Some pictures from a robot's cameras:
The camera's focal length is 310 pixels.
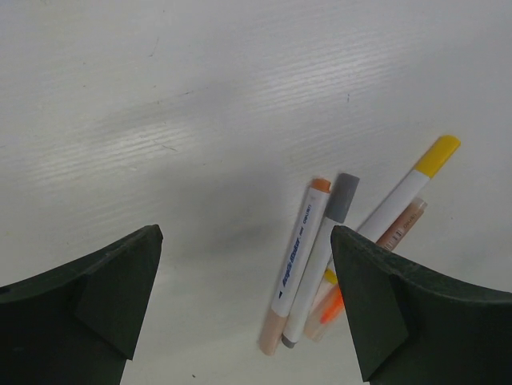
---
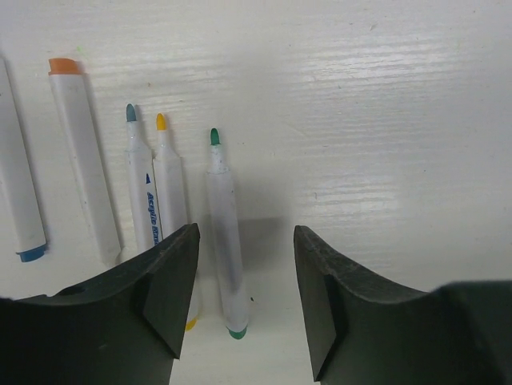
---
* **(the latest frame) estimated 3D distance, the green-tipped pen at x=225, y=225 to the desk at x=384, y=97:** 99 millimetres.
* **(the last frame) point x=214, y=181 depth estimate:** 152 millimetres.
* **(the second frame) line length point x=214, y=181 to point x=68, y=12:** 94 millimetres.
